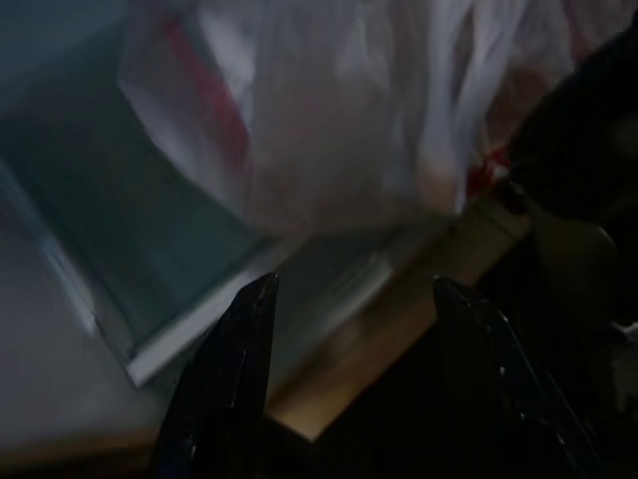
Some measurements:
Please report the distance between the lens and the spot at pixel (144, 352). Report lengths in centimetres. Number only.
Answer:
22.7
How much distance separates the camera from the spot at pixel (542, 373) in centimetres? Number only.
Answer:
7.2
With the spot at pixel (104, 287) as zero, what's the depth of the spot at pixel (321, 302) in centimetres? Number only.
Answer:
17.3
How much more distant from the viewpoint is the spot at pixel (194, 307) than the spot at pixel (201, 421) in centimetres? Number only.
Answer:
17.0
